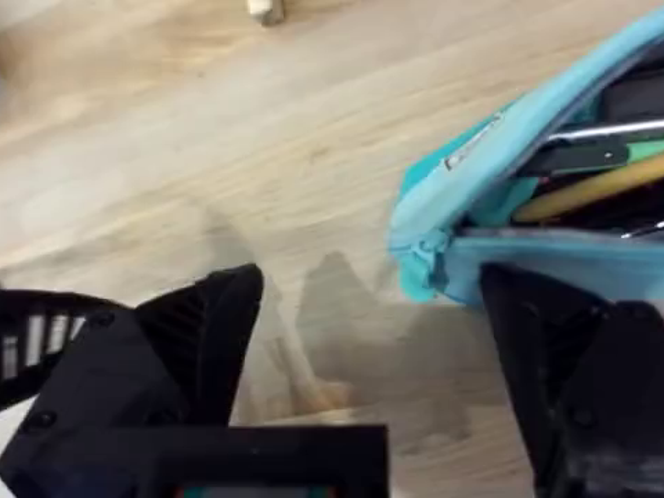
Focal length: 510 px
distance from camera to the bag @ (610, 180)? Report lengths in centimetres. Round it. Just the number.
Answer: 20
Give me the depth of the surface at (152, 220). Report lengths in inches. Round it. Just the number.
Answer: 13
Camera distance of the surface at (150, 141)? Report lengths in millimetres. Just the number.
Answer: 346
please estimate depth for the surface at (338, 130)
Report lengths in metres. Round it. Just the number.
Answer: 0.29
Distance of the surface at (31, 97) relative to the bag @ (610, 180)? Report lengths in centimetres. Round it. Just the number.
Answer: 40
